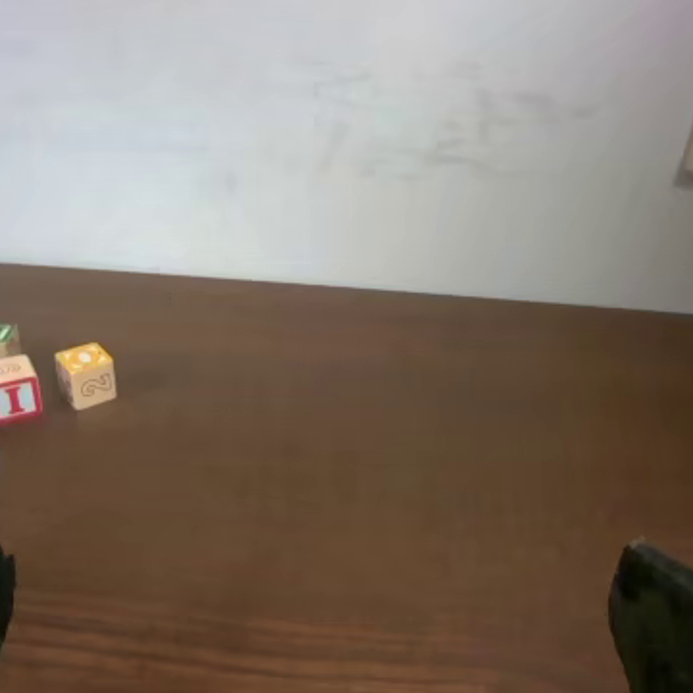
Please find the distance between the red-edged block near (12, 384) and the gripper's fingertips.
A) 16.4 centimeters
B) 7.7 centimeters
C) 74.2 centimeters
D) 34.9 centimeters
D
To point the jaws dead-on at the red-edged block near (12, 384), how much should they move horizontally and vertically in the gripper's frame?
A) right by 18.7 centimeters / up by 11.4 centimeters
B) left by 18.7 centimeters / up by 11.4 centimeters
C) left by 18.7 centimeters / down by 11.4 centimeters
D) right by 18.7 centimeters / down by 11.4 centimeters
C
